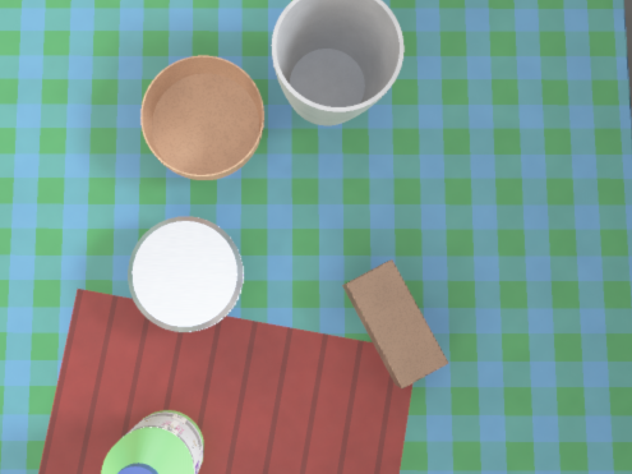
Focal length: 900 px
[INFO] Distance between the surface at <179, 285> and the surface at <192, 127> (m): 0.129
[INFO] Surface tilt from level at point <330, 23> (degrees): 83
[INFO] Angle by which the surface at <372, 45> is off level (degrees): 83
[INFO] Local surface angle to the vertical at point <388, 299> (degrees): 90
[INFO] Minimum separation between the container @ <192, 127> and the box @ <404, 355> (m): 0.118
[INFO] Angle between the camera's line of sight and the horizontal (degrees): 84
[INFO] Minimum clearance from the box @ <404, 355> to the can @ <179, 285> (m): 0.076
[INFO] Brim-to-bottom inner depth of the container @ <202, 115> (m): 0.038
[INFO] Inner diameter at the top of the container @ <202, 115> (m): 0.090
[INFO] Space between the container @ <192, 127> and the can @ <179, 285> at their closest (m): 0.029
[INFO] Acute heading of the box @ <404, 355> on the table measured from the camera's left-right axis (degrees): 62
